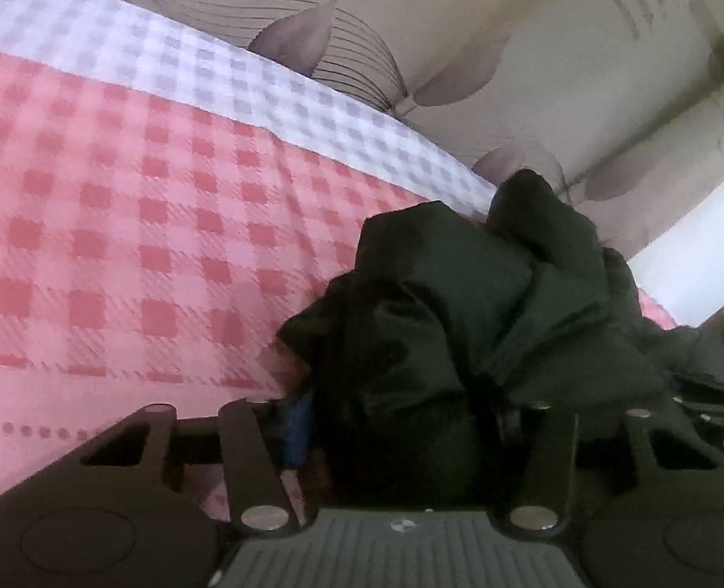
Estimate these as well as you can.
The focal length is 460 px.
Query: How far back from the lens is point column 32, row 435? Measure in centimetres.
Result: I'd estimate 9.5 cm.
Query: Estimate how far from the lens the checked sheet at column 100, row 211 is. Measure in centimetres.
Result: 15.4 cm, roughly.
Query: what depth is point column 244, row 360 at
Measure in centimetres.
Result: Point column 244, row 360 sits about 15.8 cm away.
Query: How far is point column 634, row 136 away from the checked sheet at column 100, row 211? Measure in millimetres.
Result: The distance is about 516 mm.
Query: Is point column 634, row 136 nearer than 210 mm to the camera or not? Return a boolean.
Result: false
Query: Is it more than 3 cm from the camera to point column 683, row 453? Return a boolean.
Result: true
